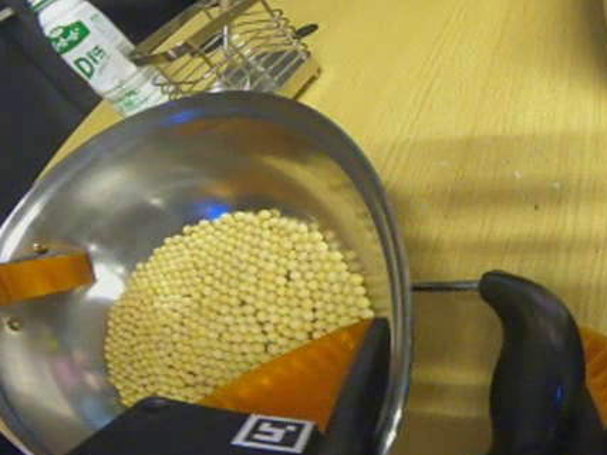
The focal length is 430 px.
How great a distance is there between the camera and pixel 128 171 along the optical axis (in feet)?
0.827

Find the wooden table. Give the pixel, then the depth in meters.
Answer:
[511, 90], 0.219 meters

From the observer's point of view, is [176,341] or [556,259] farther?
[176,341]

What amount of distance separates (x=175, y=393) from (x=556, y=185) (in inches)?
8.92

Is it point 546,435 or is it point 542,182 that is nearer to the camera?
point 546,435

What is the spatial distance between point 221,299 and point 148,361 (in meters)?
0.068

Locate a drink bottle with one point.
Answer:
[94, 49]

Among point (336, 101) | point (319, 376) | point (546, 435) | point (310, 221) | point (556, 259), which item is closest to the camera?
point (546, 435)

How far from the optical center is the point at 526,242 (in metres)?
0.167

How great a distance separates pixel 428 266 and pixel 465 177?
56 mm

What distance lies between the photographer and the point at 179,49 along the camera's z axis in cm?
25.6

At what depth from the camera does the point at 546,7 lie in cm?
25.2

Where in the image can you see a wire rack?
(228, 40)

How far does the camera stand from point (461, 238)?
188 mm

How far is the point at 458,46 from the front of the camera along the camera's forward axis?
0.875 feet

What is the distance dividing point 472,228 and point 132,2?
34.64 inches

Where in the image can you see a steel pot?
[172, 174]

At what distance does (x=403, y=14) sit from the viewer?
332 millimetres

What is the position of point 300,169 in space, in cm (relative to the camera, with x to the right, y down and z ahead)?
(-0.2, -3.0, 20.1)

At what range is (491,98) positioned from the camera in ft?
0.731

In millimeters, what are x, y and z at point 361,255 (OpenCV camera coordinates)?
(25, 14, 187)
